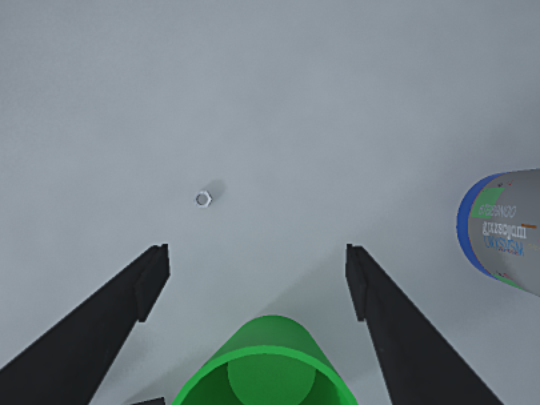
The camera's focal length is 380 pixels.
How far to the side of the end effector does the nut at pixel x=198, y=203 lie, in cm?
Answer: 4.2 centimetres left
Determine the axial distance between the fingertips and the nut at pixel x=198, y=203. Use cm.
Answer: 8.9 centimetres
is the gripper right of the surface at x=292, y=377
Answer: no
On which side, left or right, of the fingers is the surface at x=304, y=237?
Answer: right
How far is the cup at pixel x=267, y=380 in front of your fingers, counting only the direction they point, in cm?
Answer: 5.4 centimetres
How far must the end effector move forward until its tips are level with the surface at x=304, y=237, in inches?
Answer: 3.4 inches
